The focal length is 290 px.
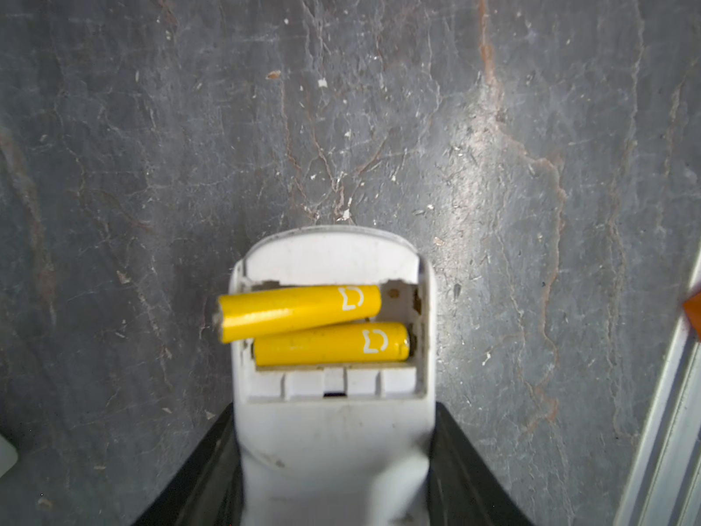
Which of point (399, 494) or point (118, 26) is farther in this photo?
point (118, 26)

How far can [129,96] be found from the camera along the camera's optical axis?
5.51 inches

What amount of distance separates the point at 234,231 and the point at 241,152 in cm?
3.9

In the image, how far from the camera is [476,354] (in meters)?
0.18

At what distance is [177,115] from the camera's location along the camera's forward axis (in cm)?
14.4

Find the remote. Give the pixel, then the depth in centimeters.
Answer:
[332, 255], 7.7 centimeters

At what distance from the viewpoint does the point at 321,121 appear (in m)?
0.15

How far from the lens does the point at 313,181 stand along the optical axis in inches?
6.18

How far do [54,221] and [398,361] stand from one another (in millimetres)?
186

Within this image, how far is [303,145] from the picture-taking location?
15.3 centimetres

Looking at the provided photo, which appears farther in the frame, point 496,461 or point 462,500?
point 496,461

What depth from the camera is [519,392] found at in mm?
192

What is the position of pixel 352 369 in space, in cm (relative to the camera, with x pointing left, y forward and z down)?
(0.0, 8.0, 2.7)

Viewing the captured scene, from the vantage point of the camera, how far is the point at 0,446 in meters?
0.15

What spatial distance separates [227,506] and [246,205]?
121 mm

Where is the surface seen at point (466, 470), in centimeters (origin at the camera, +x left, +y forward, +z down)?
(-2.6, 6.9, 4.4)

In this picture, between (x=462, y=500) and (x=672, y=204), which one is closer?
(x=462, y=500)

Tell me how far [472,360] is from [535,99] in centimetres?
14.2
